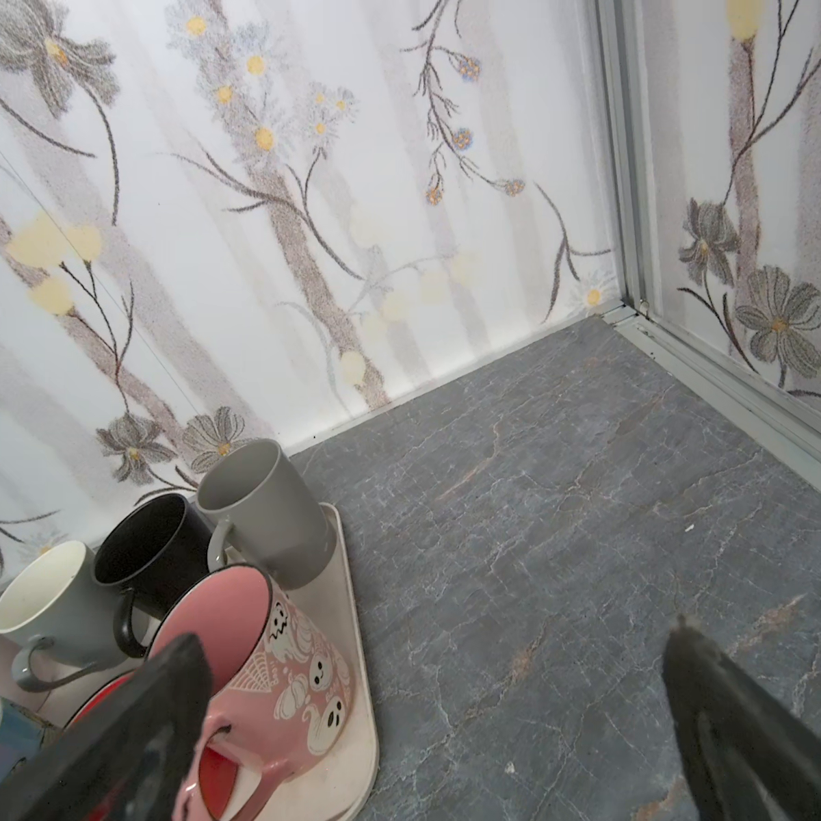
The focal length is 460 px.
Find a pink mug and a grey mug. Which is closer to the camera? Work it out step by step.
Pink mug: pixel (272, 654), depth: about 28.0 cm
Grey mug: pixel (269, 512), depth: about 39.2 cm
Comparison: 28.0 < 39.2
Closer to the camera: pink mug
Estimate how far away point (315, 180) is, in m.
0.506
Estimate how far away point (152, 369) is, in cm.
56.4
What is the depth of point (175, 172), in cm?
48.1
